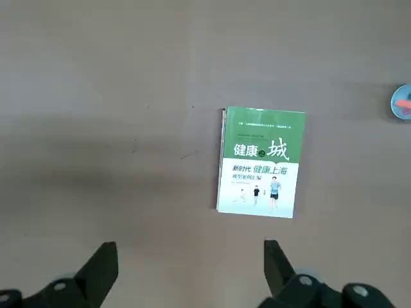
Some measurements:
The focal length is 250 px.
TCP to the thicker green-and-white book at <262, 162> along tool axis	401 millimeters
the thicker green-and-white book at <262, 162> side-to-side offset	132 millimeters to the right
